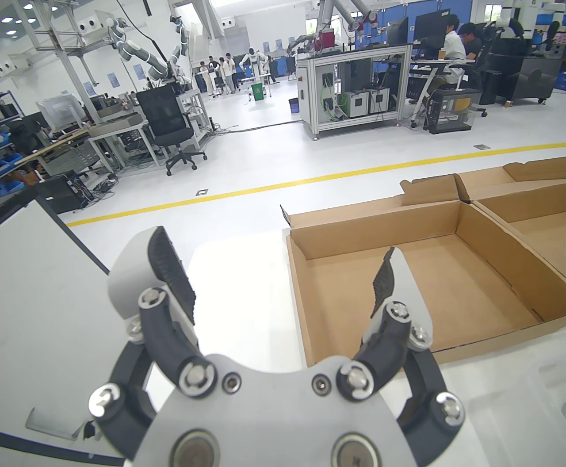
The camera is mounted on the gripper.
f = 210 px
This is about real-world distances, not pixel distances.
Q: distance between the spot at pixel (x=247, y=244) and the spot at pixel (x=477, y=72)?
approximately 4.10 metres
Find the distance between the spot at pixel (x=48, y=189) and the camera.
approximately 2.41 metres
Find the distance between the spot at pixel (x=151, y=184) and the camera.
approximately 2.73 metres
